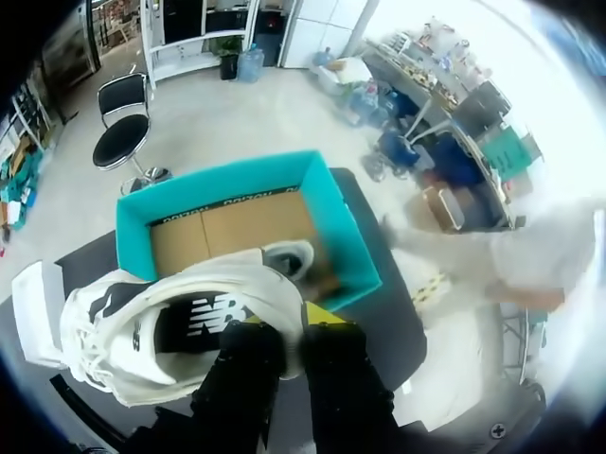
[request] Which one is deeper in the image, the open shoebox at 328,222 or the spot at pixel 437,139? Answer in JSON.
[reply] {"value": "spot at pixel 437,139"}
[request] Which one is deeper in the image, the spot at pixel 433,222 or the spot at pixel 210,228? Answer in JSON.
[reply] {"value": "spot at pixel 433,222"}
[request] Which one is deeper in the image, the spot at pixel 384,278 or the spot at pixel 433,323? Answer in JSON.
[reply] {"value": "spot at pixel 433,323"}
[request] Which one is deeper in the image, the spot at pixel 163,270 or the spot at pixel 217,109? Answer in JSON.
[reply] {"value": "spot at pixel 217,109"}
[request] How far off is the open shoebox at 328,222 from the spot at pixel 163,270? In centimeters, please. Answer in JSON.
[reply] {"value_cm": 38.1}
